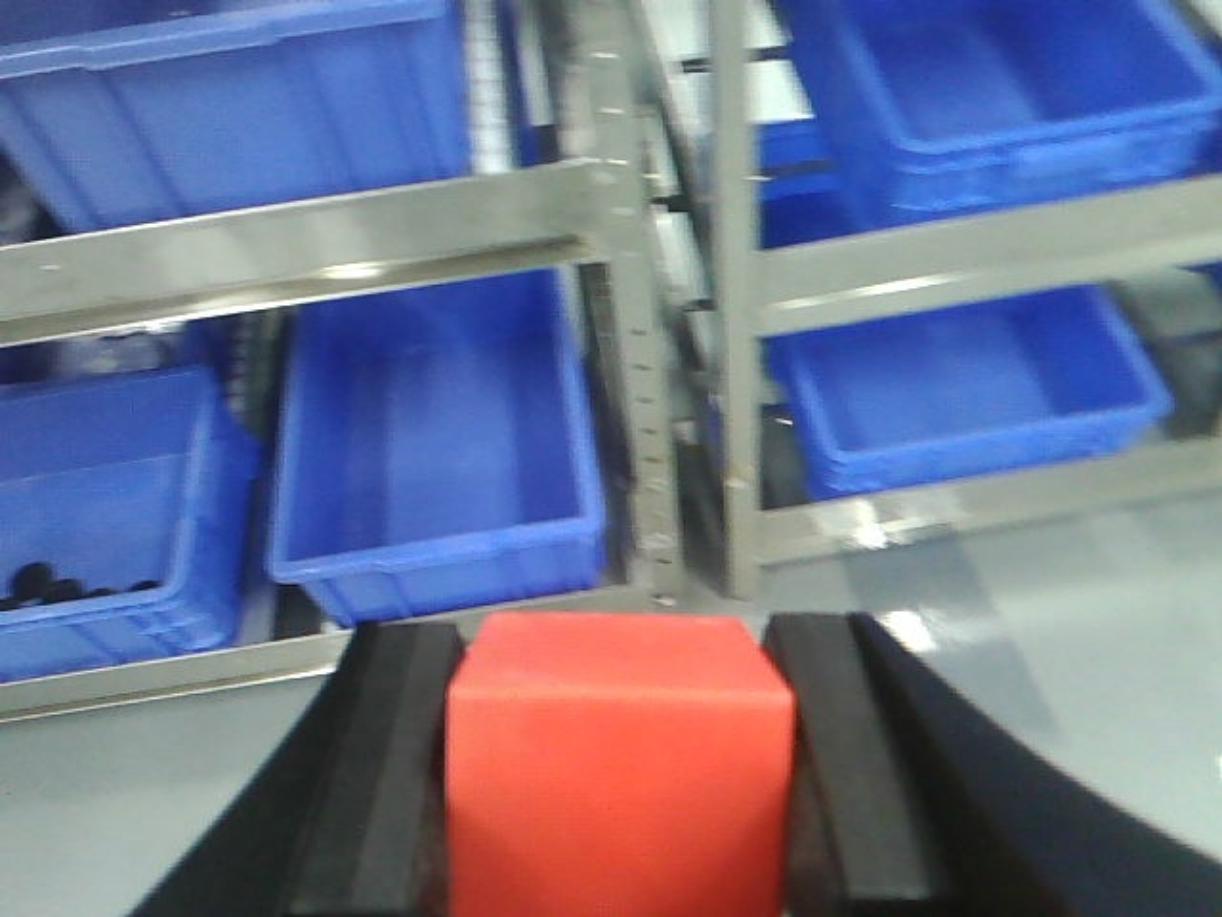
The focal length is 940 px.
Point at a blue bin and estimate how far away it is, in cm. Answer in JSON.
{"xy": [440, 488], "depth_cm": 121.7}
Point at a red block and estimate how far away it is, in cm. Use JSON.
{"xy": [621, 744], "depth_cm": 9.1}
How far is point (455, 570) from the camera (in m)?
1.021
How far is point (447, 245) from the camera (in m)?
0.789
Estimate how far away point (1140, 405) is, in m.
1.133
